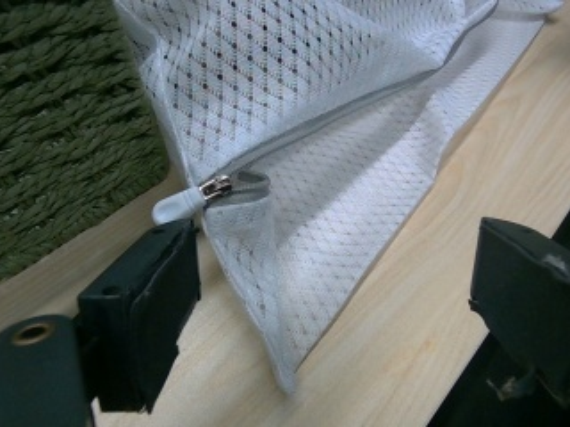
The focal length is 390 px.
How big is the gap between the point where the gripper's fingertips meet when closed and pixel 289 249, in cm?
6.7

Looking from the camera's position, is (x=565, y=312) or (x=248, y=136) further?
(x=248, y=136)

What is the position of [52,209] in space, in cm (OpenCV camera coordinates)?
(-9.3, -0.2, 16.1)

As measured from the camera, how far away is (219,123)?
15.9 centimetres

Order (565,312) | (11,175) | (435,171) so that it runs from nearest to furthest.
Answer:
(565,312) < (11,175) < (435,171)

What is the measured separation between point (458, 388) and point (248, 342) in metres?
0.086

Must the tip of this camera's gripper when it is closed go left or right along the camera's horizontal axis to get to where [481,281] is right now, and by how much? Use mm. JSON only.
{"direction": "right", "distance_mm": 31}

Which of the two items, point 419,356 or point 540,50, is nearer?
point 419,356

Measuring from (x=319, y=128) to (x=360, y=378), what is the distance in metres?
0.128

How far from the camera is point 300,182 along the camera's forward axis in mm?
197

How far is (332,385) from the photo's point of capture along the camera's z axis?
149mm

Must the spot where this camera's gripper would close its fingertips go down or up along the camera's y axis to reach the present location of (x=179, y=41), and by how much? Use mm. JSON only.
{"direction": "up", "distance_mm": 73}

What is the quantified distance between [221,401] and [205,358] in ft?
0.056

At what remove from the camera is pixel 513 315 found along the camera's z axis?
0.077 metres

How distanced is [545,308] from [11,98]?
0.154 m

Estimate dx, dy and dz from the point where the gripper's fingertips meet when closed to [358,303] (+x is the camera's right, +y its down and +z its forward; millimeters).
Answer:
(16, 31, 53)

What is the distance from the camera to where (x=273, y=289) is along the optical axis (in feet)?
0.515

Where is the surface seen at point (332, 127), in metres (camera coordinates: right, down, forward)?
(0.027, -0.049, 0.220)

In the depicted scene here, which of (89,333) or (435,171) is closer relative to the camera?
(89,333)

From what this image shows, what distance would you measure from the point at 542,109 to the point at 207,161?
217mm

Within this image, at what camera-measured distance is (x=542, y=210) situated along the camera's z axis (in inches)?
7.72

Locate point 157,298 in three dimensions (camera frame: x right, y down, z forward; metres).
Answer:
(-0.025, 0.017, 0.077)

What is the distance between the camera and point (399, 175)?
20.3 cm

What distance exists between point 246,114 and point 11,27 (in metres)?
0.080

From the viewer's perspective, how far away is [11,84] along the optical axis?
12.1 cm

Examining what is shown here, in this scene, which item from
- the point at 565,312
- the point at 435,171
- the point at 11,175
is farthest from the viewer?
the point at 435,171

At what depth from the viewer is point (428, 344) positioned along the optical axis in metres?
0.158
